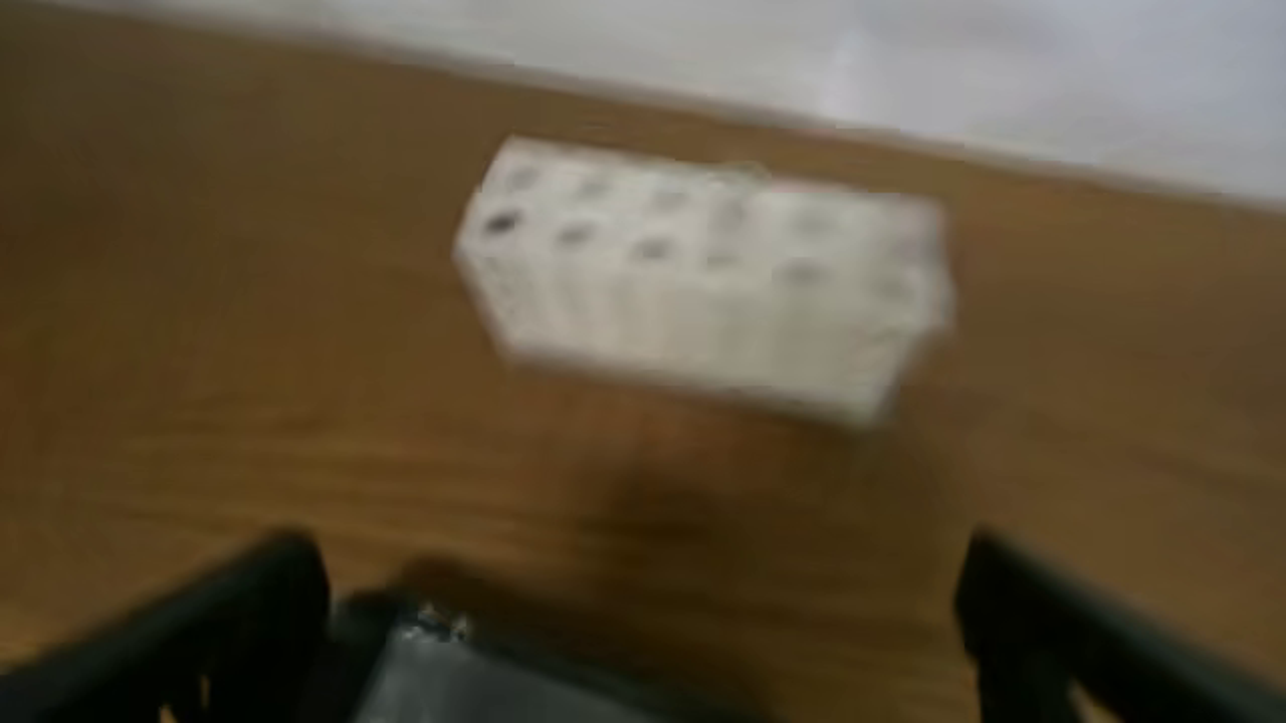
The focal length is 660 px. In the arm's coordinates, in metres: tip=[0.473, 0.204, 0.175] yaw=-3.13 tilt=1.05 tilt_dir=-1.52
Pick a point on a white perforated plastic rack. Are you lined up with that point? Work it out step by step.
White perforated plastic rack: pixel (708, 278)
Going straight down, the gripper lands at: (666, 694)
Gap right in the picture ~ 0.017 m
Gap up in the picture ~ 0.139 m
Picture right, in the arm's axes = (cos(yaw), sin(yaw)) = (cos(-3.13), sin(-3.13)) = (-1.000, -0.012)
Picture up, in the arm's axes = (-sin(yaw), cos(yaw)) = (0.012, -1.000)
Move = gap right * picture right + gap up * picture up = 0.017 * (-1.000, -0.012) + 0.139 * (0.012, -1.000) = (-0.015, -0.139) m
Goal = tip + move = (0.473, 0.204) + (-0.015, -0.139) = (0.458, 0.065) m
Distance to move = sqrt((-0.015)**2 + (-0.139)**2) = 0.140 m
Lined up (within 0.02 m)? 0.140 >= 0.02, so no
